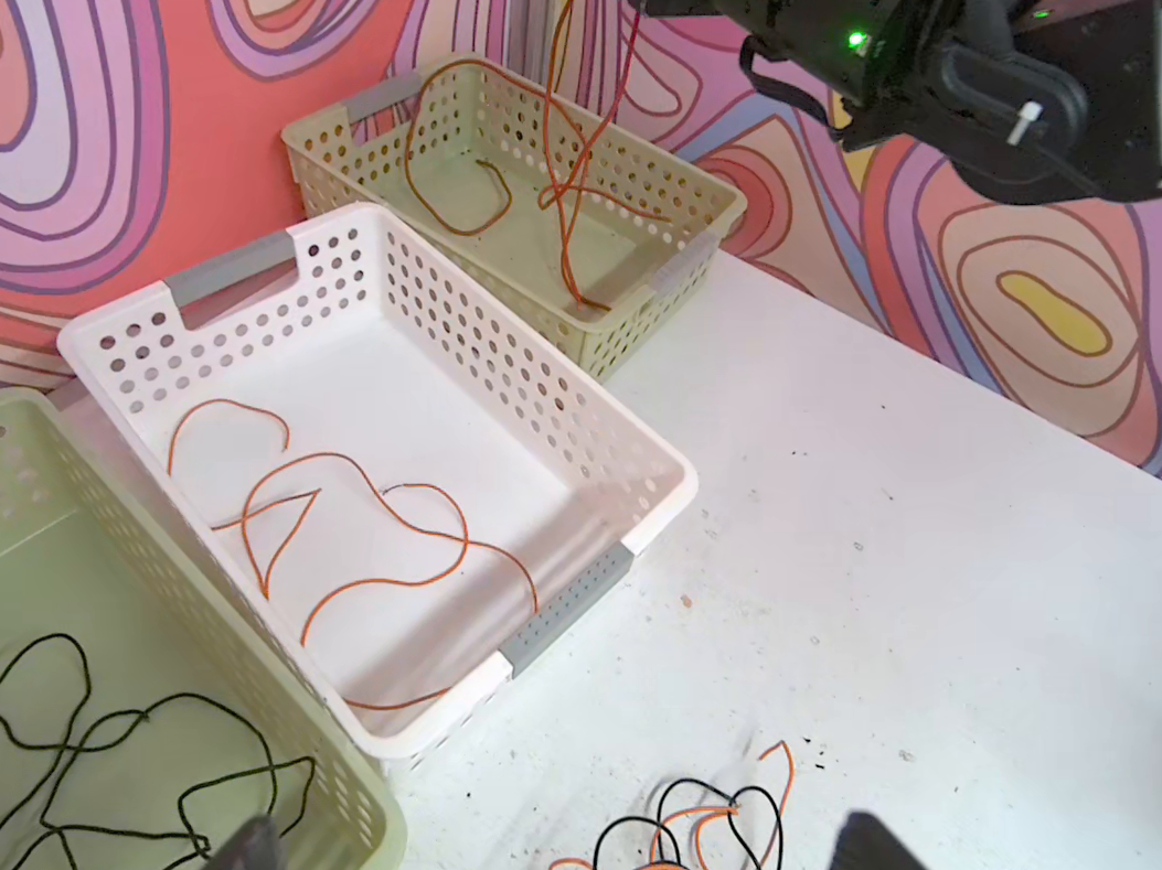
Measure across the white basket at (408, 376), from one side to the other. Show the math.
True span ~ 21.8 cm
Opposite edges: (210, 569), (512, 313)
Apparent span = sqrt((512 - 210)**2 + (569 - 313)**2) = 396 px
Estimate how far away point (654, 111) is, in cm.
70.6
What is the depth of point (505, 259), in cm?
61.1
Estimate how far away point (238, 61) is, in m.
0.507
